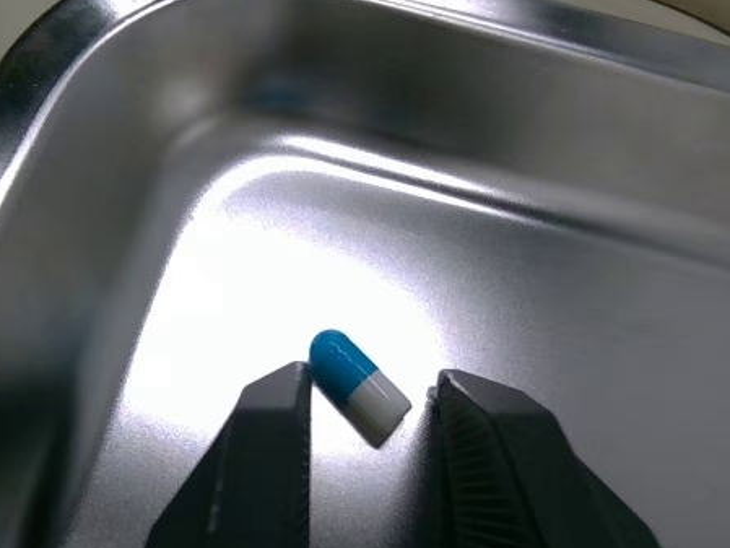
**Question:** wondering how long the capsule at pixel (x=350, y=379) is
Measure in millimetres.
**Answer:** 19 mm.

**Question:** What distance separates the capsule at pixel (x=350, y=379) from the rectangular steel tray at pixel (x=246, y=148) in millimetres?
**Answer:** 47 mm.

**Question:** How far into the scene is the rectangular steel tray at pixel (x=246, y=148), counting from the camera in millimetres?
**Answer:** 115 mm.

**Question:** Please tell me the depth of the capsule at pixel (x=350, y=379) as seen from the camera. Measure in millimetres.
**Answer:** 102 mm.

